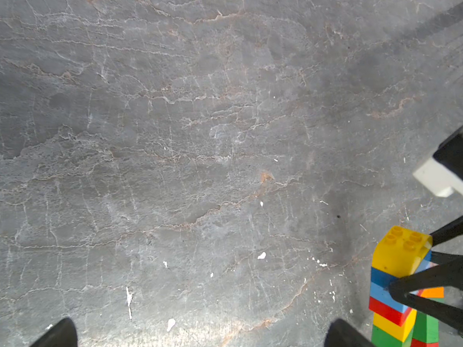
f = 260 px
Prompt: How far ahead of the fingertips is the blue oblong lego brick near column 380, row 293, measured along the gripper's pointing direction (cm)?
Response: 12.5 cm

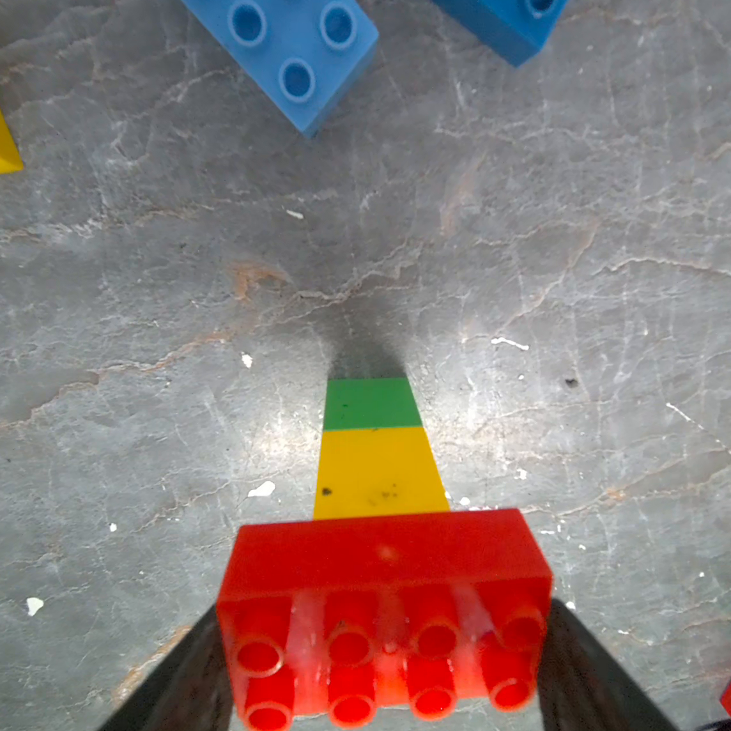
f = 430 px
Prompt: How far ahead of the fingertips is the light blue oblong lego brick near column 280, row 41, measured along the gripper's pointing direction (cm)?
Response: 7.4 cm

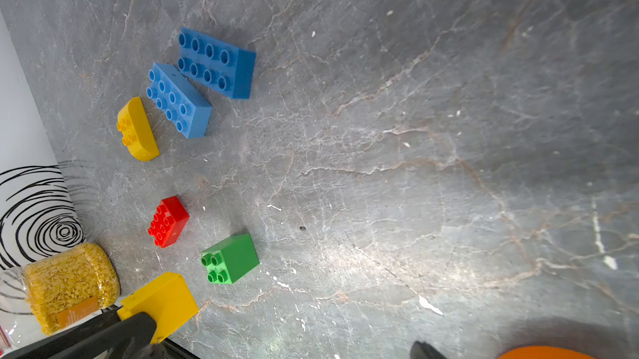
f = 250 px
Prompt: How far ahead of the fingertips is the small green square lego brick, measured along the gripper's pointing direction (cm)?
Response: 12.5 cm

